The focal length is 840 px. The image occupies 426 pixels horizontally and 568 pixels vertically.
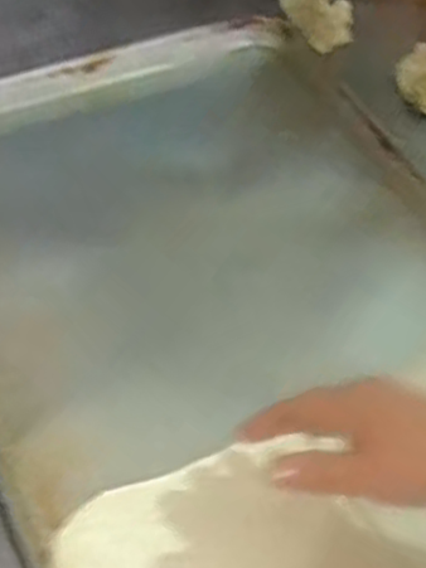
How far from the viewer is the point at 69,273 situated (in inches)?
26.55

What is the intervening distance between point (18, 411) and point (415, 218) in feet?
1.141

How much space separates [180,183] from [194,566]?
0.340 metres

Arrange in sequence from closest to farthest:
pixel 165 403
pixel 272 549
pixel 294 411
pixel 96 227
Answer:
pixel 294 411, pixel 272 549, pixel 165 403, pixel 96 227

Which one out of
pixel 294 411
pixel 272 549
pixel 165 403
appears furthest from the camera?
pixel 165 403

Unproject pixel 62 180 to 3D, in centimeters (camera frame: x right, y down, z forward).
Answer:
(-12.4, -8.4, 70.5)

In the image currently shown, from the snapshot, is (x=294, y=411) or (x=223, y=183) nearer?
(x=294, y=411)

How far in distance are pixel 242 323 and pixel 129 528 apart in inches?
7.95

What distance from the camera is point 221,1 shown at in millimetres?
1066

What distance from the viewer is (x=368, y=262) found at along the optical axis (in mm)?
663

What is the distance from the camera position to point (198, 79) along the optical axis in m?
0.782

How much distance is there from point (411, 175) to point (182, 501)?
344 mm

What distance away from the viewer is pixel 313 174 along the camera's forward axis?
2.384ft

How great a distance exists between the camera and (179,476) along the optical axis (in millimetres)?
539

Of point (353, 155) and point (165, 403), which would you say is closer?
point (165, 403)

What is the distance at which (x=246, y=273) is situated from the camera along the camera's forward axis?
67.6cm

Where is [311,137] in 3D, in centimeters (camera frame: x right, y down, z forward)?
(8.8, -12.8, 75.7)

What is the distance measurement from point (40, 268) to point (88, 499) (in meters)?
0.216

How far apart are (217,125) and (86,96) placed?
4.59 inches

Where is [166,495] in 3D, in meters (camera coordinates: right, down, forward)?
(-0.029, 0.135, 0.531)

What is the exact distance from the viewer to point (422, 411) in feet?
1.466

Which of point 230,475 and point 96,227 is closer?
point 230,475

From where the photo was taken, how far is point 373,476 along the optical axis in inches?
16.97
